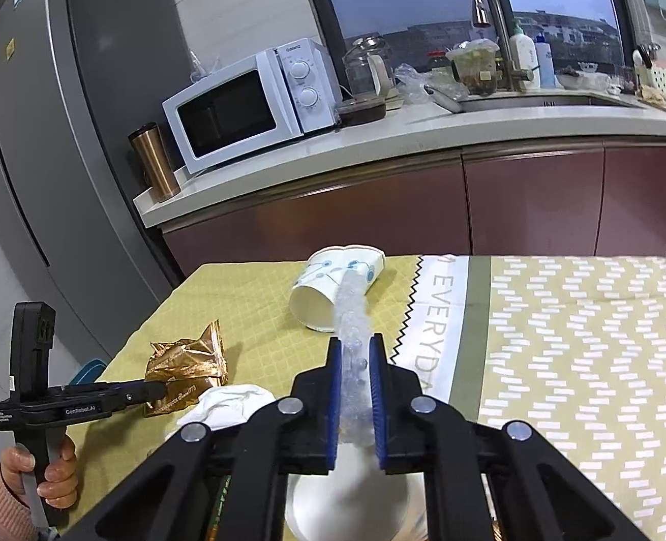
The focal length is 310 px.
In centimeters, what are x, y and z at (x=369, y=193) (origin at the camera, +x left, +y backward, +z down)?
(-7.1, -59.4, -14.9)

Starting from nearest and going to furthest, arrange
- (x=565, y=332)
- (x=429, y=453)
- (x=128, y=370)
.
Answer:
(x=429, y=453) < (x=565, y=332) < (x=128, y=370)

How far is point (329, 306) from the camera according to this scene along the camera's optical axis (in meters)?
0.28

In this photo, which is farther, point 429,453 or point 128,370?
point 128,370

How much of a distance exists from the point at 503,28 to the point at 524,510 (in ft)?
3.81

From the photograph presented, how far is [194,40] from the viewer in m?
0.86

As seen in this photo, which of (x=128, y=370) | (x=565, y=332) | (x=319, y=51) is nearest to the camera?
(x=565, y=332)

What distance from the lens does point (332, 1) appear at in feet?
2.81

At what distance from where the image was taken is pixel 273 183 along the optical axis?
60.7 centimetres

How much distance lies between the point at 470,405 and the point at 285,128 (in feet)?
2.35

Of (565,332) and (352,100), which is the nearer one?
(565,332)

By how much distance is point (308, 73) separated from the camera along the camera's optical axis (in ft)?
2.12

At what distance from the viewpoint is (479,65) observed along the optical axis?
746mm

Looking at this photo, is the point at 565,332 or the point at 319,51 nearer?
the point at 565,332

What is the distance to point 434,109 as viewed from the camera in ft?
2.28

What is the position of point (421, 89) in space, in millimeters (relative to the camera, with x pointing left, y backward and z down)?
(-265, -814, -558)

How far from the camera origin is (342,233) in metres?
0.65

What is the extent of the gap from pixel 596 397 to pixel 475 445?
0.17m

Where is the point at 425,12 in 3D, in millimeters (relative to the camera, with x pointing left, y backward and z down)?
(-328, -837, -971)

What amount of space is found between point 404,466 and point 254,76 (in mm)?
811

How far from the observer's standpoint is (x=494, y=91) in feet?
2.59

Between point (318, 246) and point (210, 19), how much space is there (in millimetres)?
989

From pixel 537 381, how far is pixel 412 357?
100 mm
